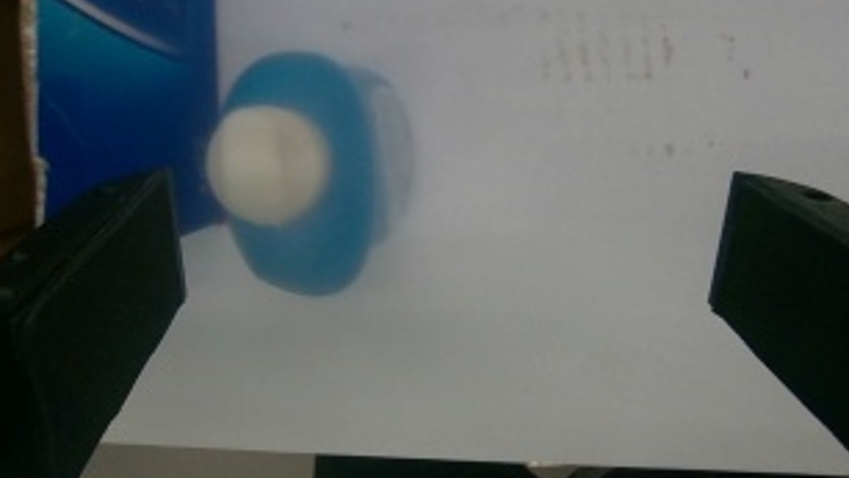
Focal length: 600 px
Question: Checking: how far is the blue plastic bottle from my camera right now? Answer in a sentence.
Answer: Measured from the camera, the blue plastic bottle is 16.2 cm away.

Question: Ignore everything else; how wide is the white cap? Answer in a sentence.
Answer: To fit around the white cap, the fingers should spread 3.3 cm.

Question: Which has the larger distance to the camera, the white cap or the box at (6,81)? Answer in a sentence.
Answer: Comparing the box at (6,81) and the white cap, the more distant object is the box.

